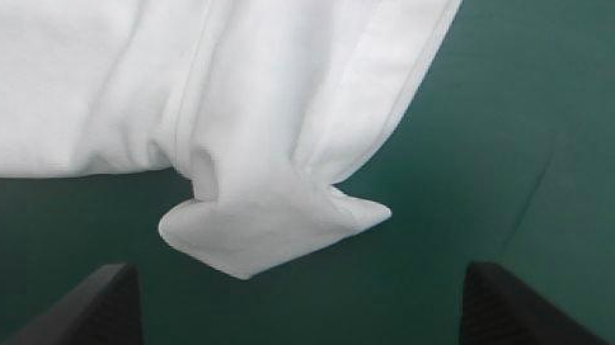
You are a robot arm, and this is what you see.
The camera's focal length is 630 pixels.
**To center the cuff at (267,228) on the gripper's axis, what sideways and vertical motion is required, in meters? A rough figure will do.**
Left by 0.01 m, down by 0.03 m.

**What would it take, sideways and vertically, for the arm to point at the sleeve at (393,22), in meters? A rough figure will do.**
Right by 0.04 m, up by 0.03 m.

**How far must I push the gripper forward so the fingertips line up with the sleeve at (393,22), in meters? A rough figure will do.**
0.14 m.

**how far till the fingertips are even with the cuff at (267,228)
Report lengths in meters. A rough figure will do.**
0.09 m.

